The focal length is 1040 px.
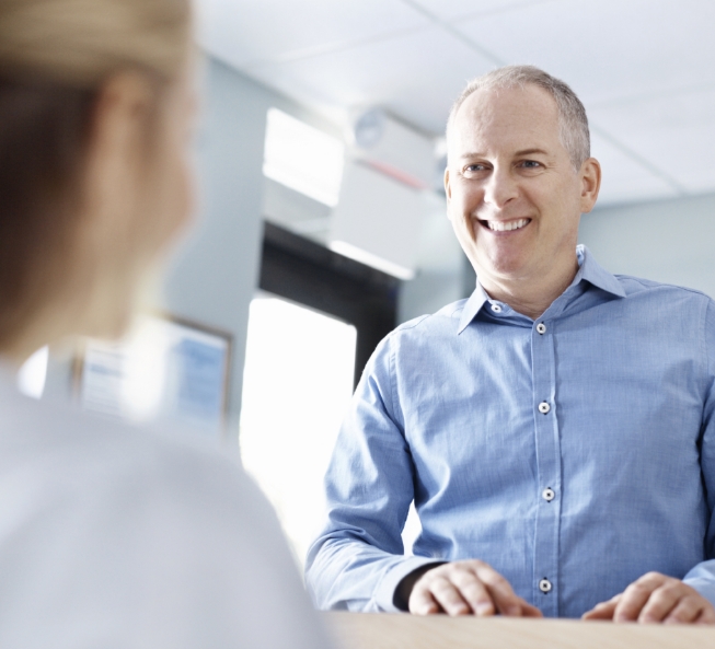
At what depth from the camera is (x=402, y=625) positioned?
2.74 ft

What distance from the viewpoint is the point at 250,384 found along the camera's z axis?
4.38 meters

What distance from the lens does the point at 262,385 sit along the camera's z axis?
175 inches

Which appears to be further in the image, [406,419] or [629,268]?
[629,268]

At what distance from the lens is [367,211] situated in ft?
13.1

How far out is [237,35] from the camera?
344 centimetres

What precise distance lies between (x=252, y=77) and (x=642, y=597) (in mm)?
3095

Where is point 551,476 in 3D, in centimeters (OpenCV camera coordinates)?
(26, 20, 139)

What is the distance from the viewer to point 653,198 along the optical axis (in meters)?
4.78

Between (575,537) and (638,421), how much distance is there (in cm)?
18

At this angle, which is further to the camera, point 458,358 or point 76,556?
point 458,358

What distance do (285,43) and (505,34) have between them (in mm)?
729

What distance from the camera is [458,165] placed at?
1.60 metres

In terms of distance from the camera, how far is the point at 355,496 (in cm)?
141

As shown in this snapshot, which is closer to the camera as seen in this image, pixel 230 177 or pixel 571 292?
pixel 571 292

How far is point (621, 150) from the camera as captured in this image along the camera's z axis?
165 inches

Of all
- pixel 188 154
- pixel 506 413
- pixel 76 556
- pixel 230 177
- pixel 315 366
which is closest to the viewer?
pixel 76 556

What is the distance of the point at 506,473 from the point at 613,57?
7.78 feet

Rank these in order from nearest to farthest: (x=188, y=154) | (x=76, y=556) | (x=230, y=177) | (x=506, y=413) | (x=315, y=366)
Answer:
1. (x=76, y=556)
2. (x=188, y=154)
3. (x=506, y=413)
4. (x=230, y=177)
5. (x=315, y=366)

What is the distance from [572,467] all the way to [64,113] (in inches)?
41.3

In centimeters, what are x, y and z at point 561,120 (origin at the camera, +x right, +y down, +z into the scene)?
(31, -31, 158)

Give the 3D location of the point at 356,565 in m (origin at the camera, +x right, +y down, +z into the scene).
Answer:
(0.00, 0.28, 1.24)

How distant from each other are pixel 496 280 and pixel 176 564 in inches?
47.2
